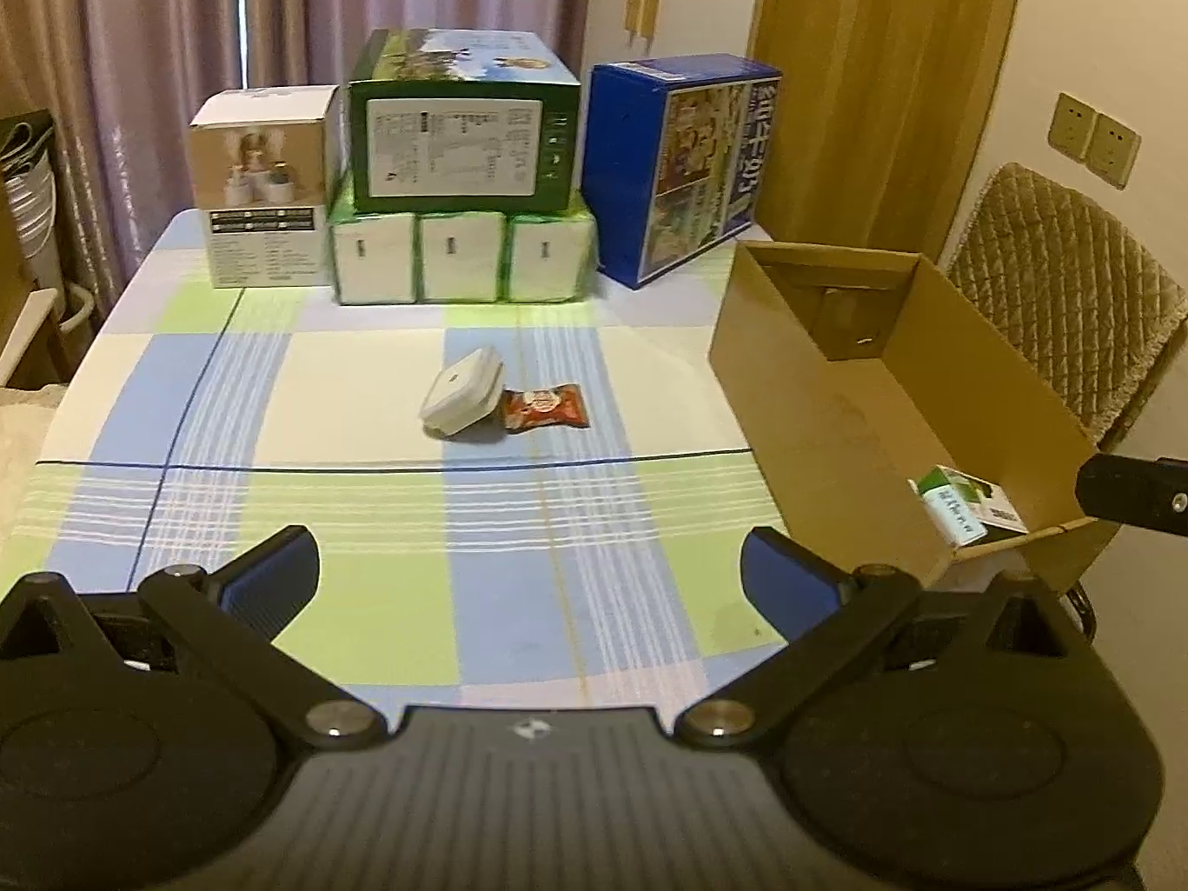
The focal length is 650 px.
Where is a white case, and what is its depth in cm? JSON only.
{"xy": [468, 389], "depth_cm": 46.7}
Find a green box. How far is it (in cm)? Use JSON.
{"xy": [459, 118], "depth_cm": 53.3}
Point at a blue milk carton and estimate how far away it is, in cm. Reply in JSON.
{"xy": [676, 130], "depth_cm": 60.2}
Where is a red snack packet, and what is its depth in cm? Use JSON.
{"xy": [560, 405], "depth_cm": 52.1}
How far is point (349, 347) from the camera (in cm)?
57.7
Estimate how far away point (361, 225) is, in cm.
57.6
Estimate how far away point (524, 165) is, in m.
0.57
